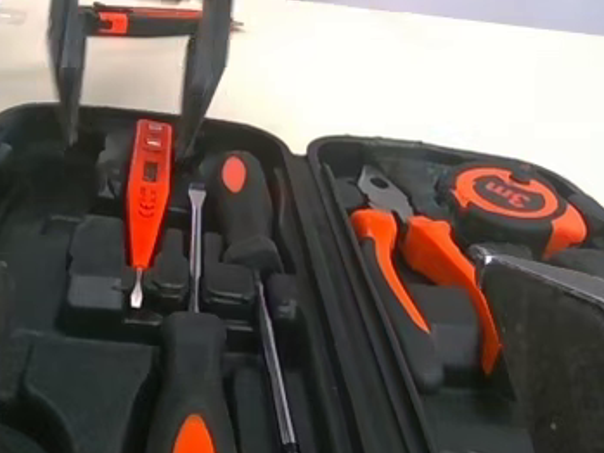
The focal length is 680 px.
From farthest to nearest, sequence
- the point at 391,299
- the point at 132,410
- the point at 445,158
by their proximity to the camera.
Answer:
the point at 445,158, the point at 391,299, the point at 132,410

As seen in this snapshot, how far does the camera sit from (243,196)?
0.907 ft

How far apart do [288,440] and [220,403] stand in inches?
0.81

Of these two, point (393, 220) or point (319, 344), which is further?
point (393, 220)

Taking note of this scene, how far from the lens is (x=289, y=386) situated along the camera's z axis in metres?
0.207

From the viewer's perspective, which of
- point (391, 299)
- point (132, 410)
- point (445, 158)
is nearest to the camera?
point (132, 410)

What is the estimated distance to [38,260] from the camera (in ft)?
0.777

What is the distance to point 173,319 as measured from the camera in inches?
8.16

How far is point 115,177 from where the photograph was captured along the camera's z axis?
0.276 meters

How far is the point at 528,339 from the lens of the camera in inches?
3.62

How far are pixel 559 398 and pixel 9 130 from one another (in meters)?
0.266

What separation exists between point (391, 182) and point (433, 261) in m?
0.067

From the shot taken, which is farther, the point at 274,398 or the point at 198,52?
the point at 198,52

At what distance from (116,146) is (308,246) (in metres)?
0.104

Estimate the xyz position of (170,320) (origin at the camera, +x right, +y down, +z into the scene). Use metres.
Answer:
(-0.041, 0.029, 0.207)

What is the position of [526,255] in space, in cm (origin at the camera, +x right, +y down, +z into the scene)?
(9.1, 1.1, 29.4)

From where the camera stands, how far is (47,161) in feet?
0.961

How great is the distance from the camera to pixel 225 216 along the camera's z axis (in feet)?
0.875

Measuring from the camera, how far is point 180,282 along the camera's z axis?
226 mm

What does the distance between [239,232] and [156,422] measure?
97mm

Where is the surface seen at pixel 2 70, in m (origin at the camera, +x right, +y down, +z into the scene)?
(-0.188, -0.099, 0.404)

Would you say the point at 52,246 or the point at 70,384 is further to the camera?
the point at 52,246

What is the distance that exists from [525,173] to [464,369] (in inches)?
5.80
